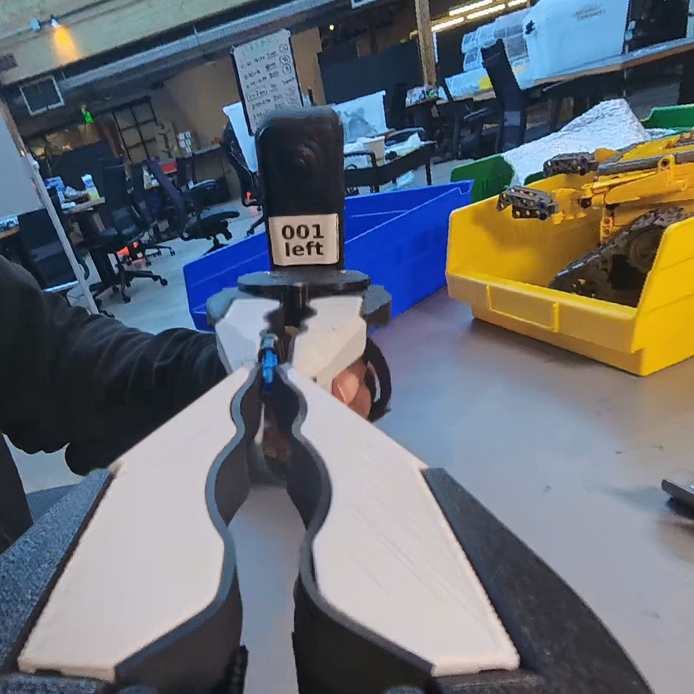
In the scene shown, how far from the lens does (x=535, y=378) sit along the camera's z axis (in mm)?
408

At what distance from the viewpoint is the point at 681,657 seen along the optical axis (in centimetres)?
19.5

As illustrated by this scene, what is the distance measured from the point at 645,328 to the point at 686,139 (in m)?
0.176

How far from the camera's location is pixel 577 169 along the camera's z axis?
0.537 metres

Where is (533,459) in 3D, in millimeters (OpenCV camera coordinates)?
(109, 71, 320)

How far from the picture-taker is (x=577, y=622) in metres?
0.069

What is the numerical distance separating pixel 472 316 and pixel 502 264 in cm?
5.4

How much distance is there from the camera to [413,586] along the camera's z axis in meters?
0.071

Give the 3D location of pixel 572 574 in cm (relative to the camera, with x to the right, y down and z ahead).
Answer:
(10.0, 10.6, 23.7)

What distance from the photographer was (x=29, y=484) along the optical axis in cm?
52.7

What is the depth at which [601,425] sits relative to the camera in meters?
0.339

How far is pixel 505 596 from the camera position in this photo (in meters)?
0.071

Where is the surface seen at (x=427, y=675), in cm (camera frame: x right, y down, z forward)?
(1.0, 4.0, 5.9)

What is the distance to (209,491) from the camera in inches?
3.32
